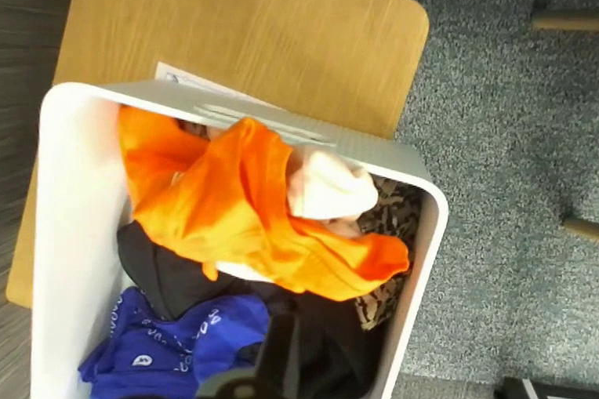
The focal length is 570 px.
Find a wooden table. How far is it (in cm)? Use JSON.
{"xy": [265, 41], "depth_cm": 52.0}
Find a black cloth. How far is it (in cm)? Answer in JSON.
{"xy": [326, 353], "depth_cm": 50.0}
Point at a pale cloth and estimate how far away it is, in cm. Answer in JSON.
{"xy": [331, 190], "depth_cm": 36.5}
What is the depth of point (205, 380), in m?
0.53
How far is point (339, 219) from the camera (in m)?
0.39
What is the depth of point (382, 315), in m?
0.49
